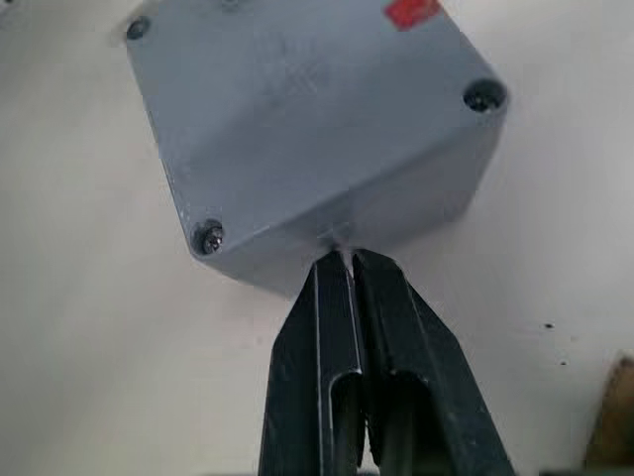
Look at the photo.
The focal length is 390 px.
I want to know how far pixel (363, 170) is from the camera. (in millimetres) A rough figure will do. Digits only. Answer: 78
Need depth of pixel (222, 180) from the camera. (in millimetres) A rough figure will do. Digits only. Answer: 88
Which one is closer up, pixel (392, 156) or pixel (239, 43)? Answer: pixel (392, 156)
Give me the depth of pixel (241, 243). (in millimetres) A rough figure will do. Digits only. Answer: 82
Tell me the distance between the camera and pixel (305, 123). (in millimetres) A rough figure will do. Digits only. Answer: 86
Depth reading at pixel (239, 179)? (in millimetres) A rough figure will do. Digits only. Answer: 87
Work out how far pixel (363, 170) is from pixel (392, 156). (in millimetres) A rough figure will do. Digits only. Answer: 6
What's the length of the vector from pixel (305, 123) to pixel (241, 243)? (in millimetres) A rough figure will do. Digits only. Answer: 30
